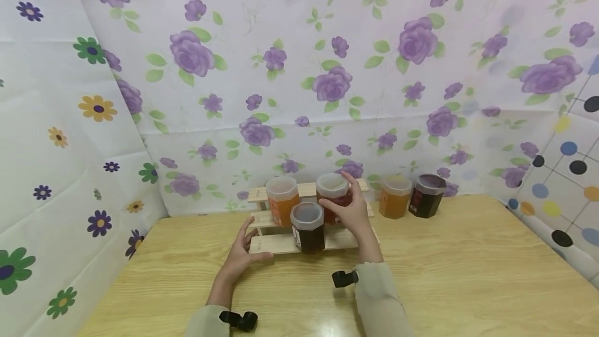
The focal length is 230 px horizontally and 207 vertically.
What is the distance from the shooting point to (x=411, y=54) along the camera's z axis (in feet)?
1.565

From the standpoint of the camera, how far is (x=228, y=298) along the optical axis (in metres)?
0.451

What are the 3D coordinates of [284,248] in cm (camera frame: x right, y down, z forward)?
(-3.8, 20.3, 53.0)

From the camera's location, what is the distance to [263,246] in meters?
0.540

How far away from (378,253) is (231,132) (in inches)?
17.05

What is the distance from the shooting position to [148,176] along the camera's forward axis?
0.605m

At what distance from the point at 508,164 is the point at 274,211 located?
0.641 m

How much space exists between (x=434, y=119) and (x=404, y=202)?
0.242m

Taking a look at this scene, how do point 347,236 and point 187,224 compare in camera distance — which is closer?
point 347,236

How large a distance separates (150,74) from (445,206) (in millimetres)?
814

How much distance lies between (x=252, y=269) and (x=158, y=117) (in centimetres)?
44.2

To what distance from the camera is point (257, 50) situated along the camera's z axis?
0.462 metres

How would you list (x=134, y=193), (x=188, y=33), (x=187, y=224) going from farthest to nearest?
(x=187, y=224) > (x=134, y=193) > (x=188, y=33)

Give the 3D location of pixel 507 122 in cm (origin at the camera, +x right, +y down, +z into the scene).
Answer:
(51.0, -12.7, 56.7)

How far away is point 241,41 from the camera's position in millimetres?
452

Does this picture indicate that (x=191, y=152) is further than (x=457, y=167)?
No

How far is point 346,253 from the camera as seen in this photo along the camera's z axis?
0.549 metres

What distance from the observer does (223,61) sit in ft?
1.545

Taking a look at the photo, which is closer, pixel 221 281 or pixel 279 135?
pixel 221 281

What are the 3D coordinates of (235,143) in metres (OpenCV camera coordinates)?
(-0.164, -0.072, 0.575)

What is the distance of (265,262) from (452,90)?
62.4 centimetres

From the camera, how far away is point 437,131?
587 millimetres

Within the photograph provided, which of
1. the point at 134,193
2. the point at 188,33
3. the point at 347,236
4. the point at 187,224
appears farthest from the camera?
the point at 187,224
